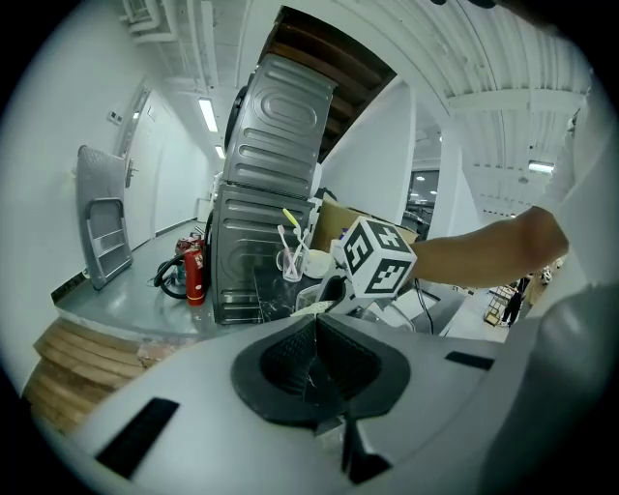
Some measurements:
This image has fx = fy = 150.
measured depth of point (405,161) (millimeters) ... 1088
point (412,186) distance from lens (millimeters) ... 4634
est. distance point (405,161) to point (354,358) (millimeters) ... 1552
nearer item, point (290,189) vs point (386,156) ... point (290,189)
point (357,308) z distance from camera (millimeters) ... 205
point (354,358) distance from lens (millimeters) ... 63
